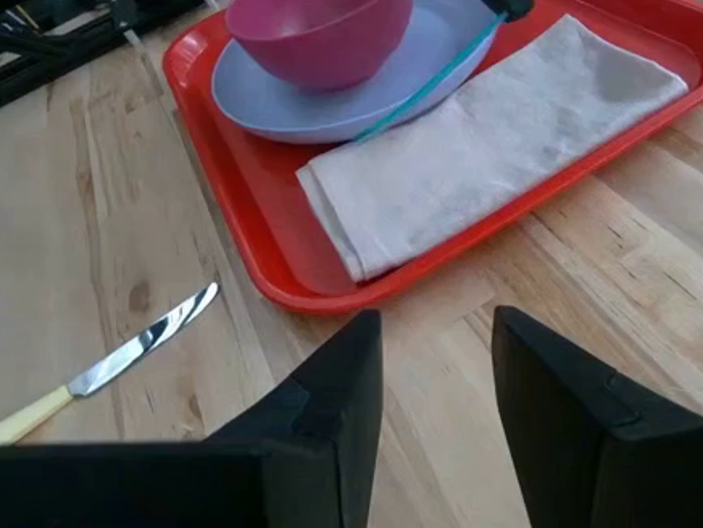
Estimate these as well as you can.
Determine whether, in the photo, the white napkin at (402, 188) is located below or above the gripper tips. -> In the photo, the white napkin at (402, 188) is above the gripper tips.
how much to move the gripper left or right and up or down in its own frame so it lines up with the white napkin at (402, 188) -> Shift 0.1 cm right and 3.4 cm down.
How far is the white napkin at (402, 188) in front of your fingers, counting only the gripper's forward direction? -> Around 23.6 cm forward.
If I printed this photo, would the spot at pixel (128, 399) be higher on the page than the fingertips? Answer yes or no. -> No.
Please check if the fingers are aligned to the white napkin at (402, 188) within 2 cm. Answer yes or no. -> no
